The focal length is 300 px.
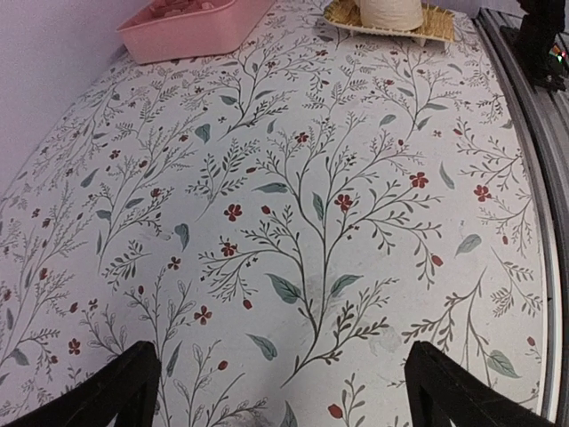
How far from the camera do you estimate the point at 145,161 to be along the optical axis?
0.321 meters

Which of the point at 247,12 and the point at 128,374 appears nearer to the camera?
the point at 128,374

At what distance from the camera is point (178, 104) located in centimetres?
37.3

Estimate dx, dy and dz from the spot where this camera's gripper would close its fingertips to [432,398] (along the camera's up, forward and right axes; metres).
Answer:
(-0.008, -0.019, 0.047)

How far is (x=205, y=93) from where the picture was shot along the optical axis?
37.5cm

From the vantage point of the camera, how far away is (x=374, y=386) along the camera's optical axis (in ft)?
0.560

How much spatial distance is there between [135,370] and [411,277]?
0.192m

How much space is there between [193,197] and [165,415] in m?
0.194

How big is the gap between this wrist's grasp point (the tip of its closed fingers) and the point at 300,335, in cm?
11.1

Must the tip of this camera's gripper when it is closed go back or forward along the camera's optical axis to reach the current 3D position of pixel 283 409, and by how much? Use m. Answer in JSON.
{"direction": "forward", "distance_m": 0.078}

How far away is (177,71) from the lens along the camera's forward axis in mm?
430

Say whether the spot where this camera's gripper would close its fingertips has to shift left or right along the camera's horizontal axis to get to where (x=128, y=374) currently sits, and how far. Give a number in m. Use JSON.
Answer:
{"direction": "left", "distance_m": 0.046}

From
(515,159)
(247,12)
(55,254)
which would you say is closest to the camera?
(515,159)

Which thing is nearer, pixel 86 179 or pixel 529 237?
pixel 529 237

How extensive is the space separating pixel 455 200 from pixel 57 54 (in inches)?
25.36

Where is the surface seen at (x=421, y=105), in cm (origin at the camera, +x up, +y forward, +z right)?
(11.7, 30.5, 15.8)

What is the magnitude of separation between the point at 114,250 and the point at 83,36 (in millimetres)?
470

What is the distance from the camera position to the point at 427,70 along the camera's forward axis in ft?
1.118

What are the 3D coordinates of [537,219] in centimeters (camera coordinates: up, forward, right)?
(-0.9, 20.8, 23.2)

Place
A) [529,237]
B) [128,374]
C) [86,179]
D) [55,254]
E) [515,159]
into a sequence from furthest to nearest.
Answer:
[86,179]
[55,254]
[515,159]
[529,237]
[128,374]

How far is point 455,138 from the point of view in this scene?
27.2cm

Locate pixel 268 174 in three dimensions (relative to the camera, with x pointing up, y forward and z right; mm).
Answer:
(32, 281, -12)

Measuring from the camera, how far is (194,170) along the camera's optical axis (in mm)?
300

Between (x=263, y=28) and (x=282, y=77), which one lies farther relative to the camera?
(x=263, y=28)

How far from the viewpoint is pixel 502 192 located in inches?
9.06

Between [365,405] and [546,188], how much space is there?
272 mm

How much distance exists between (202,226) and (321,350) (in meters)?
0.145
